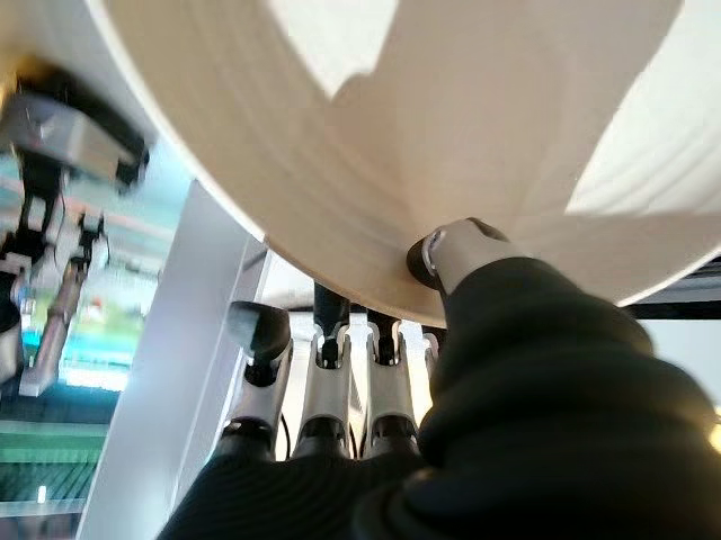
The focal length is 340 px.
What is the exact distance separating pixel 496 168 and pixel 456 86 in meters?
0.033

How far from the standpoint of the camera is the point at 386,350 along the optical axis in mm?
130

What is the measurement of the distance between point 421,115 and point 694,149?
9.1cm

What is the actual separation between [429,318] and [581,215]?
0.075 meters

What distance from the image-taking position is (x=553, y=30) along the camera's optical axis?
11.7 cm

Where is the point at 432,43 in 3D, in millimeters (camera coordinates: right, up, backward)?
(26, 77, -114)

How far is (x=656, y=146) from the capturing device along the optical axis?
119mm

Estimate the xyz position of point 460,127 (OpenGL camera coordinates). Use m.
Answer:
(0.039, 0.054, -0.126)

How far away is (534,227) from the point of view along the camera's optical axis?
134 mm

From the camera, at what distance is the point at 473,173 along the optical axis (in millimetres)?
131

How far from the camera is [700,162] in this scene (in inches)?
4.51

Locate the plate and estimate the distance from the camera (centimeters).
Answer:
(473,123), 12.6 centimeters

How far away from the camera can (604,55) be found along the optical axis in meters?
0.116

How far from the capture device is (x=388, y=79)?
116 millimetres

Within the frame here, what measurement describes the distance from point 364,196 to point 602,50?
9.3 cm
